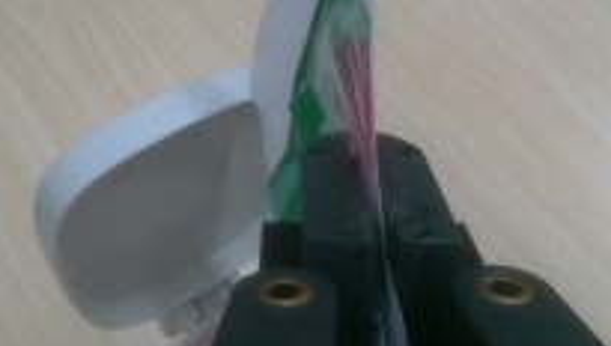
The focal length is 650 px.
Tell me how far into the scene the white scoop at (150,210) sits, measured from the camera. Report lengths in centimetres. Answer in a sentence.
The white scoop at (150,210) is at a depth of 15.7 centimetres.
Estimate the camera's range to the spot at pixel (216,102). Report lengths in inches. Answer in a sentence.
The z-distance from the camera to the spot at pixel (216,102) is 5.5 inches.
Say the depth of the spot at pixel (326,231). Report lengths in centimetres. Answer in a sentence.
The spot at pixel (326,231) appears at a camera distance of 8.1 centimetres.
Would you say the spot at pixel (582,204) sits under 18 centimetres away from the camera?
No.
